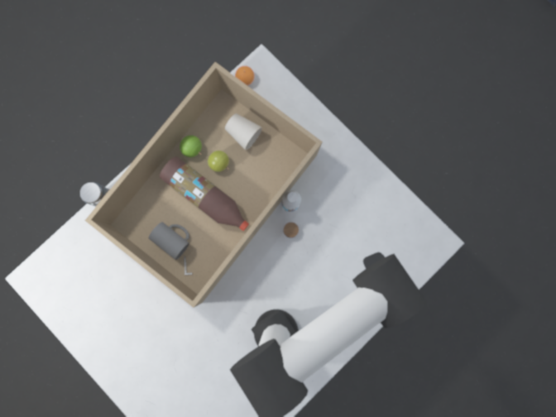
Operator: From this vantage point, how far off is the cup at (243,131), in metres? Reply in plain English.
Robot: The cup at (243,131) sits 1.44 m from the camera.
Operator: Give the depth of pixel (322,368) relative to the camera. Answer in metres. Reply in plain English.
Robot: Pixel (322,368) is at a depth of 1.44 m.
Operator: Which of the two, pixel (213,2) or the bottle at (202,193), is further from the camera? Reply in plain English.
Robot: Between pixel (213,2) and the bottle at (202,193), the greater distance from the camera belongs to pixel (213,2).
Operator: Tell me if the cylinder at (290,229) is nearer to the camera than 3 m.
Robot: Yes
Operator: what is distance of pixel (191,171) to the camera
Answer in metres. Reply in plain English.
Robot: Pixel (191,171) sits 1.43 m from the camera.
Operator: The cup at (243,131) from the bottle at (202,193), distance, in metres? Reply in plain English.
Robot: The 3D distance between the cup at (243,131) and the bottle at (202,193) comes to 0.23 m.
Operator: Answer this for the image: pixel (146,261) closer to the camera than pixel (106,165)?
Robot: Yes
